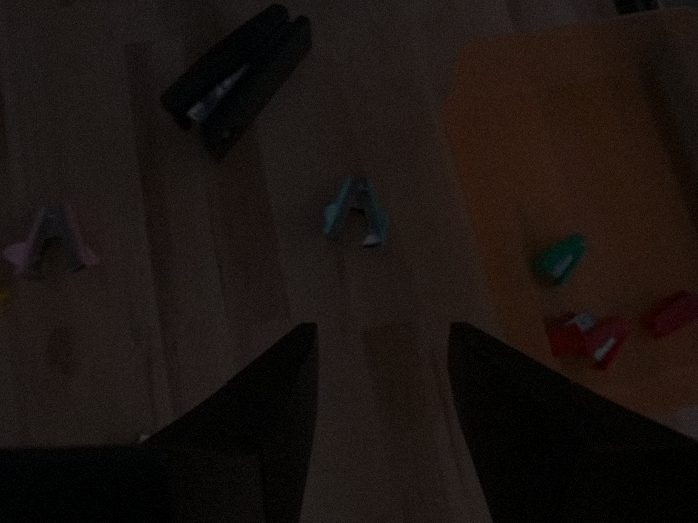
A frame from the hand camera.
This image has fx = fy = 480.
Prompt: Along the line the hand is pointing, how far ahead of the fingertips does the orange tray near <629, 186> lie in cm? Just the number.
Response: 26.9

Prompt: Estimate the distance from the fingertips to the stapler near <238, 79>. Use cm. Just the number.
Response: 28.1

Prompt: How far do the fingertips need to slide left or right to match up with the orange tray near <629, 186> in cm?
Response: right 21.1

